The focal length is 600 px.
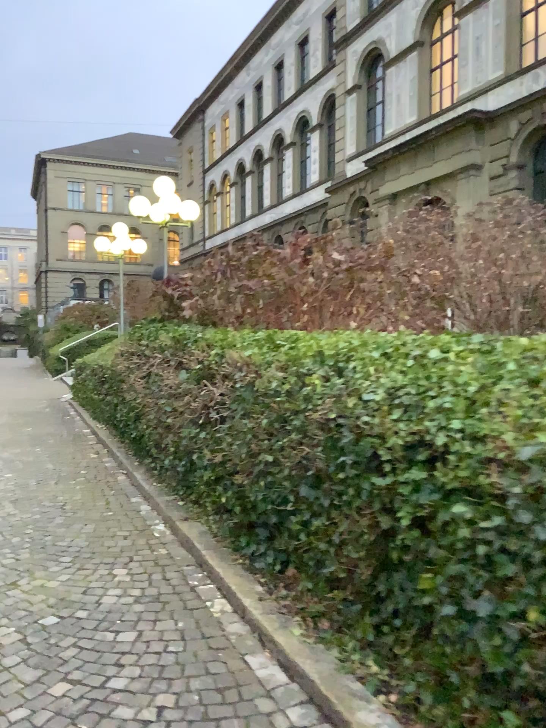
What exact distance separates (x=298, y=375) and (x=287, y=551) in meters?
0.99

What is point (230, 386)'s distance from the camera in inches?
160

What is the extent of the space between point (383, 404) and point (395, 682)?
3.55 ft

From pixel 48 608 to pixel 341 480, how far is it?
5.77 ft

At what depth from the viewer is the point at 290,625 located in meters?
2.82

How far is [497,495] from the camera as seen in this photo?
1.92m

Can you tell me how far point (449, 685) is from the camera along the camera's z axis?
2.14m

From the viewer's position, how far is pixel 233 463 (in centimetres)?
373

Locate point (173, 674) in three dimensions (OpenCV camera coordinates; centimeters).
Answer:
(-42, 135, 256)

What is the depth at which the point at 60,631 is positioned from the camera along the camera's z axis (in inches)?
116

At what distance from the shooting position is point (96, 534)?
171 inches

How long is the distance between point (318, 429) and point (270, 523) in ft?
2.76

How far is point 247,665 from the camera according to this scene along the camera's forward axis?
2.62m

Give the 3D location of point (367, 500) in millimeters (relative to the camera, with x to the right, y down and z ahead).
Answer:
(404, 614, 2559)

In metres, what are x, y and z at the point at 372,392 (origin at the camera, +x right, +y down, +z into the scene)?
(0.45, 0.16, 2.68)

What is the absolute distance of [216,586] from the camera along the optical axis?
341 cm

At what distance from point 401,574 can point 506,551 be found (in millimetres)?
703

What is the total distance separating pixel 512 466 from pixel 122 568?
2.64 m
